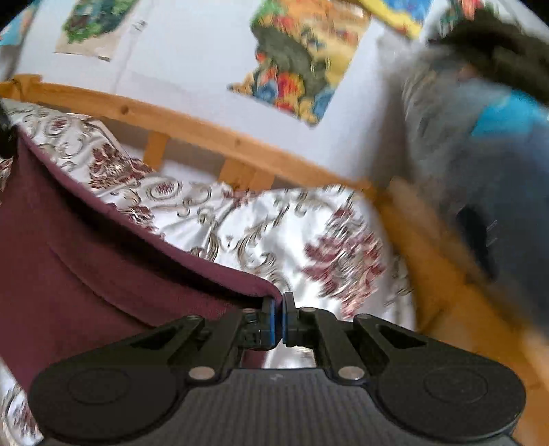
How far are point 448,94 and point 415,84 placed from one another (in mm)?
109

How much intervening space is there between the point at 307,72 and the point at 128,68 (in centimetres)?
45.1

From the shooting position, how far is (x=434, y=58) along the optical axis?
357 mm

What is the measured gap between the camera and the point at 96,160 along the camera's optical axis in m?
0.423

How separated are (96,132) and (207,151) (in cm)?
27.8

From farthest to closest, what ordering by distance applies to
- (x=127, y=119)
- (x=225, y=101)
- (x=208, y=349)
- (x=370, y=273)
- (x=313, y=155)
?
1. (x=313, y=155)
2. (x=225, y=101)
3. (x=127, y=119)
4. (x=370, y=273)
5. (x=208, y=349)

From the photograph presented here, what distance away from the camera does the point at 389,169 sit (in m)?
0.641

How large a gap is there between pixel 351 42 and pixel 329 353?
683mm

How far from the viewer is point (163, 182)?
1.577 feet

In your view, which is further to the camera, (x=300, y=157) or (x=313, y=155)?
(x=313, y=155)

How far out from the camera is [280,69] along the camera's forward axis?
506 millimetres

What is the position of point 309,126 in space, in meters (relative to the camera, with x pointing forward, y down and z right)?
(0.579, -0.273, 0.077)

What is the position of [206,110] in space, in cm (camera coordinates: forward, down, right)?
(53.4, -30.4, -17.1)

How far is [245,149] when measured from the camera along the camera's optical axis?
523mm

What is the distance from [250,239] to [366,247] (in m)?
0.195

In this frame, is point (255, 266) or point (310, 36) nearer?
point (255, 266)

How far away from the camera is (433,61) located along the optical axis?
0.358 meters

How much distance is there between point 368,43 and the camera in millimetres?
477

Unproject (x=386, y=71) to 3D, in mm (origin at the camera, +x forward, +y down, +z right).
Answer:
(513, -434, 282)

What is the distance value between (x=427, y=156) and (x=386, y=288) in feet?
0.801

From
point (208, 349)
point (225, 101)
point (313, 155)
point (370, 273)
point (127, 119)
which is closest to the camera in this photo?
point (208, 349)

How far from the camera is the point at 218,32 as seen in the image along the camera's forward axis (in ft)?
1.459

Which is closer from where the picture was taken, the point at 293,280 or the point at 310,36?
the point at 293,280
